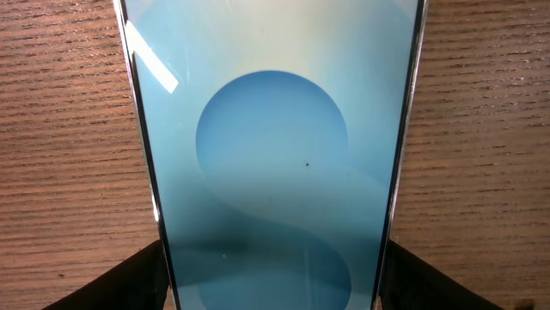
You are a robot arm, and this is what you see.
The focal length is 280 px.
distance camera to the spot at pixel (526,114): 3.1 inches
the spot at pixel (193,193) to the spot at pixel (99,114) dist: 1.4 inches
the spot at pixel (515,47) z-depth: 2.9 inches
